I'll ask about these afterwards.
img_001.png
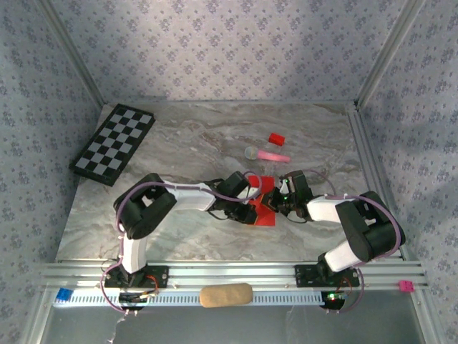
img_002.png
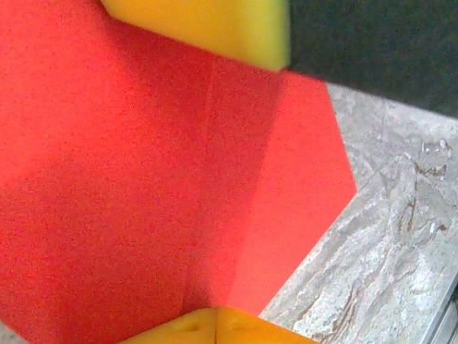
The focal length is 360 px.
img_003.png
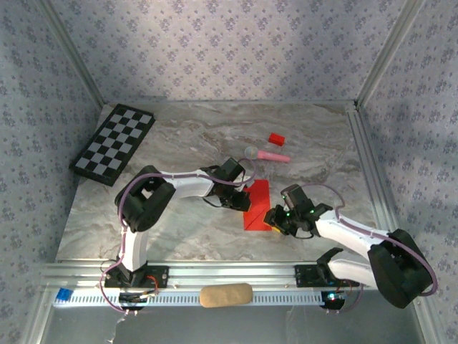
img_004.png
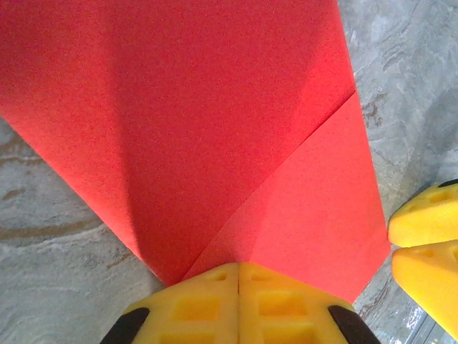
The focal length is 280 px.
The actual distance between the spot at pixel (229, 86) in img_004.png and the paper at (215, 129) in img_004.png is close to 1.2 centimeters.
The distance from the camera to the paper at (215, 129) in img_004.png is 7.8 centimeters.
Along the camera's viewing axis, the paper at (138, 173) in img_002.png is 7.4 centimeters out.
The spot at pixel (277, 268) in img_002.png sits 10.8 centimeters from the camera.
